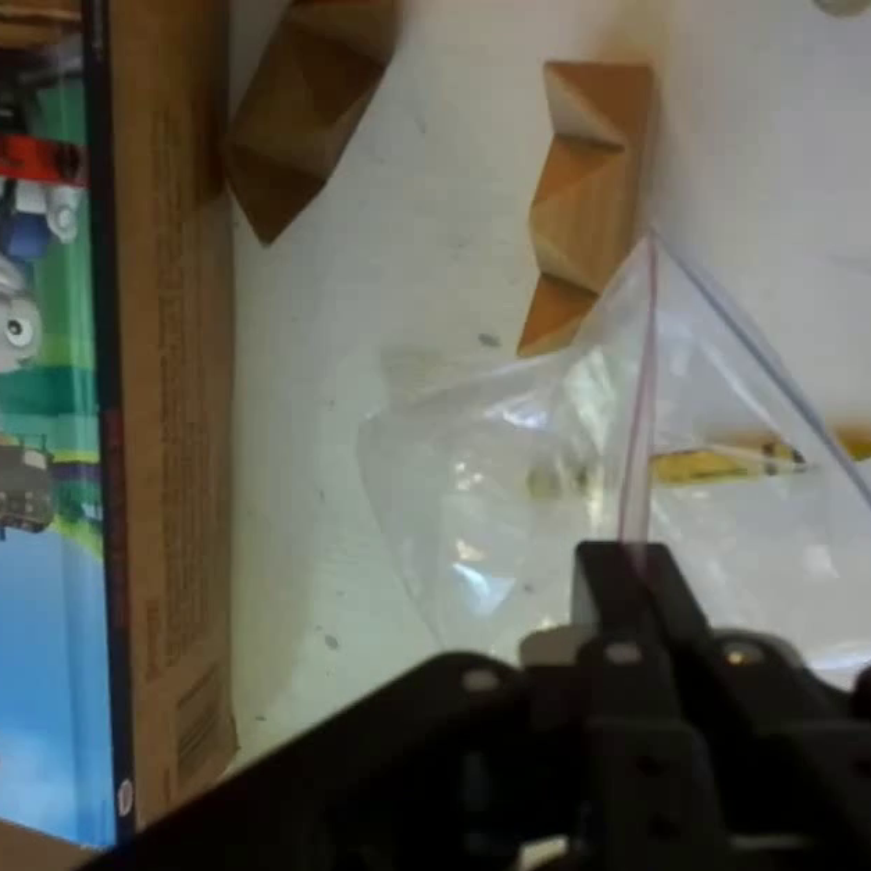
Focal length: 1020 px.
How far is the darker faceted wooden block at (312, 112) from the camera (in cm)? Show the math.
True size ≈ 2.6 cm
Edges: (249, 82), (354, 132)
Size in pixels = √((354 − 249)² + (132 − 82)²) = 116 px
Depth = focal length × true size ÷ size in pixels = 1020 × 2.6 ÷ 116 = 22.9 cm
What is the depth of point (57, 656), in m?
0.254
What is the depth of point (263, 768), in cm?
10.3
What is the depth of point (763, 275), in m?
0.232
